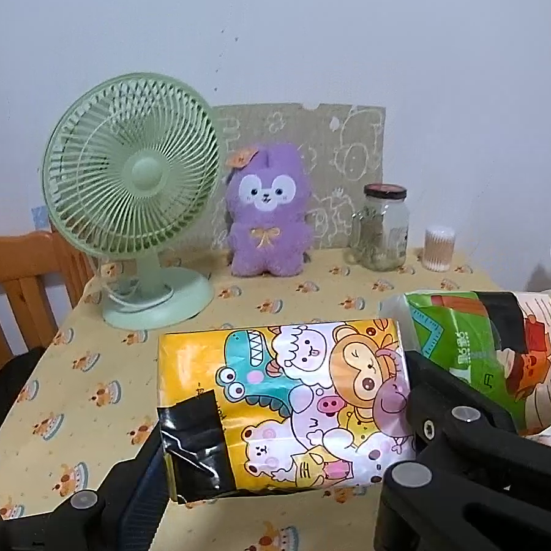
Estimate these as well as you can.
Question: Suppose you list the objects from nearest to farthest relative to the camera. Is the yellow cartoon tissue pack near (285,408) listed later than the purple plush bunny?
Answer: no

Question: Which of the yellow cartoon tissue pack or the purple plush bunny could the wrist camera touch with a shorter straight move?
Answer: the yellow cartoon tissue pack

Question: To crop the purple plush bunny out of the photo while keeping the yellow cartoon tissue pack, which edge should you trim from: top or bottom?
Answer: top

